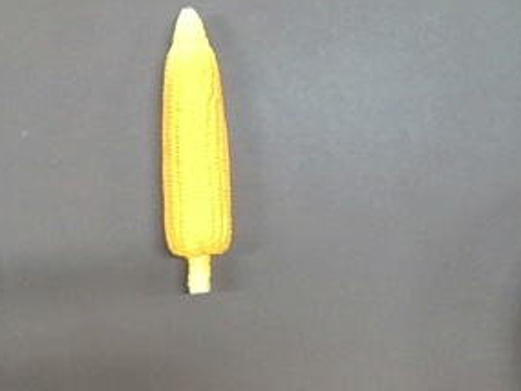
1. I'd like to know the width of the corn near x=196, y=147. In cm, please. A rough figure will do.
Roughly 5 centimeters.
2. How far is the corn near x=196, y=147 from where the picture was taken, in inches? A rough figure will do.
Roughly 20 inches.
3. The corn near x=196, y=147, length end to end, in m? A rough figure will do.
Roughly 0.20 meters.
